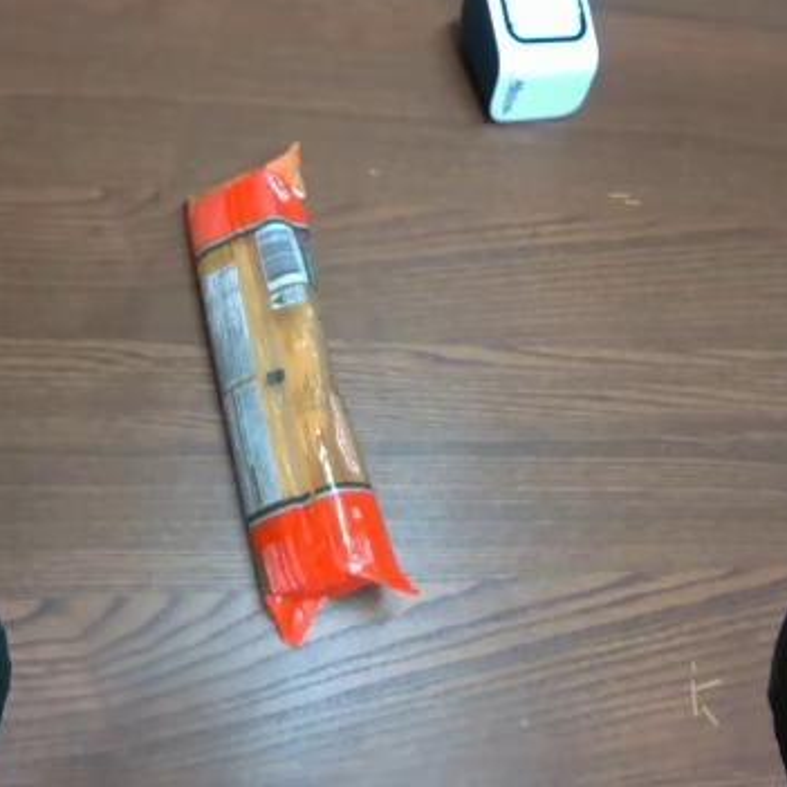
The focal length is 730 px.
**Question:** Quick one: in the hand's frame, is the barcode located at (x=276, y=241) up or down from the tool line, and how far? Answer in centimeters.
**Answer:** It's 4.8 cm down.

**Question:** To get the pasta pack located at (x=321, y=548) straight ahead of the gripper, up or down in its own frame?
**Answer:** You'd move down.

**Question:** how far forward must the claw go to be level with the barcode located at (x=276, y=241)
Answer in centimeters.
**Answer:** Approximately 37.8 cm.

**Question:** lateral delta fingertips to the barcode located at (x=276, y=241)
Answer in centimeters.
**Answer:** Estimate: 6.3 cm left.

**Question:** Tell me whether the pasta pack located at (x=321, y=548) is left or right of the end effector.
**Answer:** Going by the photo, left.

